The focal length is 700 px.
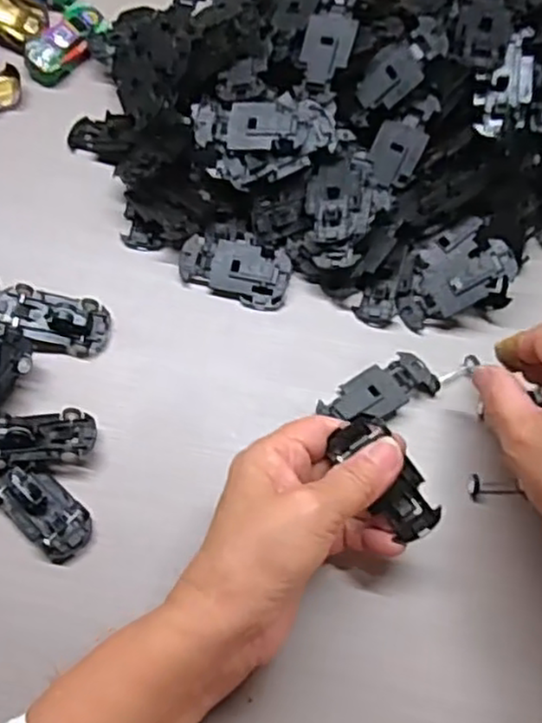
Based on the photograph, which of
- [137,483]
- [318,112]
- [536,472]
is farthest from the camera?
[318,112]

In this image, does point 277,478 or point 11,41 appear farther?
point 11,41

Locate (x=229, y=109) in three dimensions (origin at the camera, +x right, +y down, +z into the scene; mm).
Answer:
(-26, -142, 434)

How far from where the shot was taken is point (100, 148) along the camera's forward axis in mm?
468

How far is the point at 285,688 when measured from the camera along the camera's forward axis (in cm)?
32.5

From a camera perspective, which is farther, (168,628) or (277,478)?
(277,478)

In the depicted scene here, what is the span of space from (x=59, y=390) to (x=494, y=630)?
0.266 metres

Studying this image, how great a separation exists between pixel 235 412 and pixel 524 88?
0.247 metres

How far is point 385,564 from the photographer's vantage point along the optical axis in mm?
355

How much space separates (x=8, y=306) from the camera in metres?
0.398

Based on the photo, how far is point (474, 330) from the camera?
0.427 m

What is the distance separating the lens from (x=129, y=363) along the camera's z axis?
1.322ft

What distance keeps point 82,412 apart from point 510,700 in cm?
26.4

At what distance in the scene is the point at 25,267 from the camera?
42.4cm

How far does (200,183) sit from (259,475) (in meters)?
0.228

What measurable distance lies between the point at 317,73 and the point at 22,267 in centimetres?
20.7

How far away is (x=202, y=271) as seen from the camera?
1.398 ft

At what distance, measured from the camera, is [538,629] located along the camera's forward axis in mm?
346

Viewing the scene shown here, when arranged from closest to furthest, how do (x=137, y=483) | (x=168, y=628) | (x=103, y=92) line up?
(x=168, y=628)
(x=137, y=483)
(x=103, y=92)

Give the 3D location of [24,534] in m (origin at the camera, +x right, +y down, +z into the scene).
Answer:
(-0.130, 0.092, 0.348)

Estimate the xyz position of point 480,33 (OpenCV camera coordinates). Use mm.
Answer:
(115, -180, 441)

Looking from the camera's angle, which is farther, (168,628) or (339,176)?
(339,176)

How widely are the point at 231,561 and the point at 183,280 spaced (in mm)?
199
